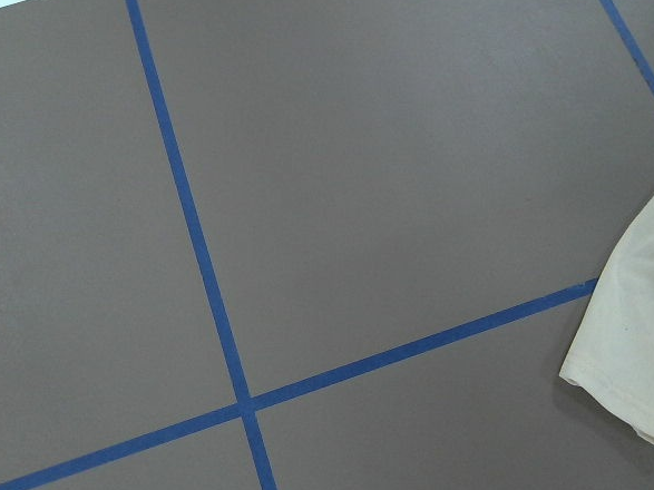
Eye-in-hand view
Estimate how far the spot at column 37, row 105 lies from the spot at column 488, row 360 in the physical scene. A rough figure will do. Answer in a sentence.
As the crow flies, the spot at column 488, row 360 to the spot at column 37, row 105 is 42 cm.
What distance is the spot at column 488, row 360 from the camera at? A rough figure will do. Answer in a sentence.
The distance from the camera to the spot at column 488, row 360 is 38 cm.
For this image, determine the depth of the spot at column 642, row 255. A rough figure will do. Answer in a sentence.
From the viewpoint of this photo, the spot at column 642, row 255 is 39 cm away.
